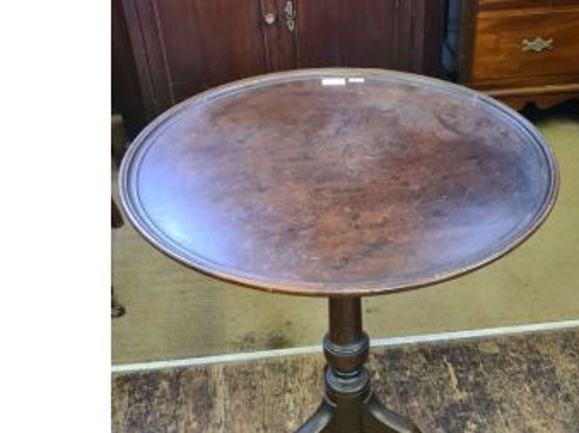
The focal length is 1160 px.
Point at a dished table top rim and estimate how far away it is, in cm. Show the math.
Pixel: (321, 287)
Edge pixels: (120, 188), (557, 178)
Span in the image = sqrt((557 - 120)**2 + (188 - 178)**2) = 437 px
Physical span ~ 62.7 cm
Distance = focal length * physical span / span in the image = 1160 * 62.7 / 437 = 166.4 cm
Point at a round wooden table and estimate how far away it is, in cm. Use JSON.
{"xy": [339, 219], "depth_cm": 164.8}
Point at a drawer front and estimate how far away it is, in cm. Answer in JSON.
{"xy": [535, 43], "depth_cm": 301.1}
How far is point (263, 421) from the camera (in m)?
2.255
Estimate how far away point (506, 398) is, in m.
2.306
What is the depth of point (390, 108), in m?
1.894
